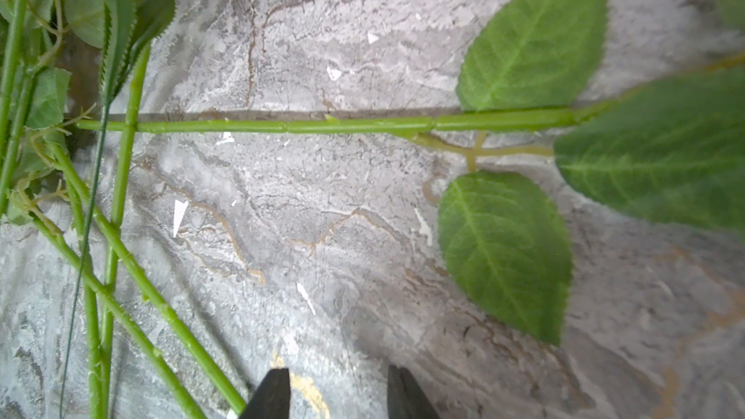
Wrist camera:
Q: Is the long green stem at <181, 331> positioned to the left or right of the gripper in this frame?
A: left
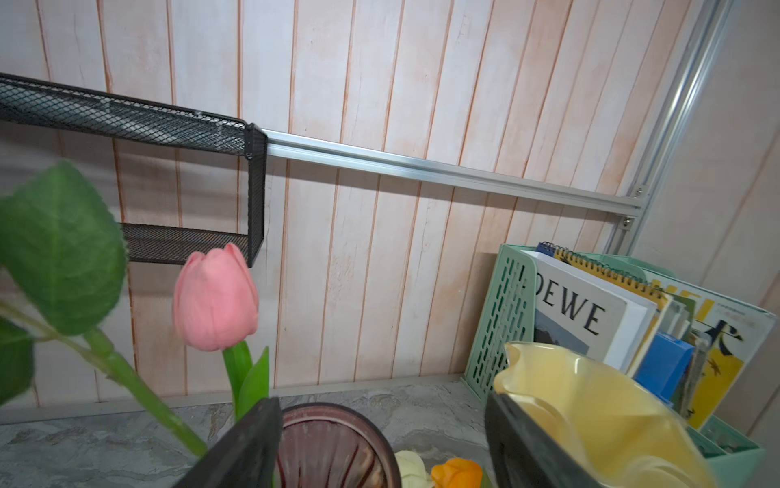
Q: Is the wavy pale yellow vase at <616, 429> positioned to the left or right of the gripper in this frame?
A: right
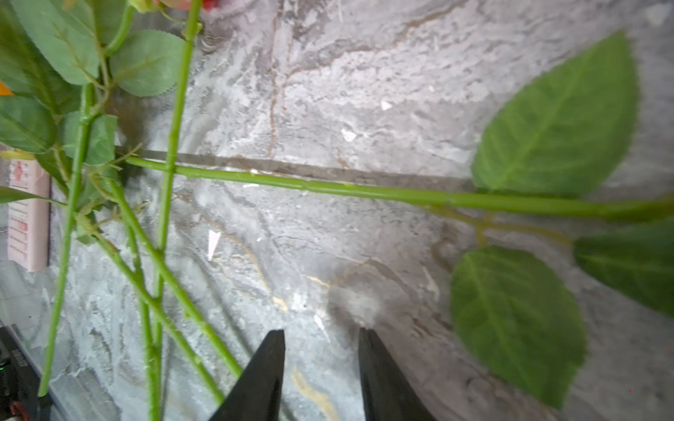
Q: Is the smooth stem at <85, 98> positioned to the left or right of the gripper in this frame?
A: left
